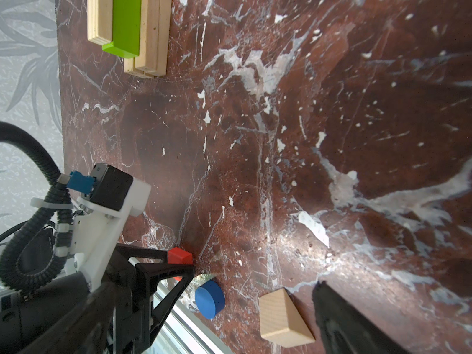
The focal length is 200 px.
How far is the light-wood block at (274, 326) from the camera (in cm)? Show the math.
Real size ≈ 3.4 cm
Opposite edges: (261, 335), (298, 312)
Apparent size = √((298 − 261)² + (335 − 312)²) = 44 px
Distance = focal length × real size ÷ apparent size = 200 × 3.4 ÷ 44 = 15.5 cm
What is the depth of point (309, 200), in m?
0.14
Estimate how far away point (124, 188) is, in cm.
16.8
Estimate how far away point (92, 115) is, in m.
0.42
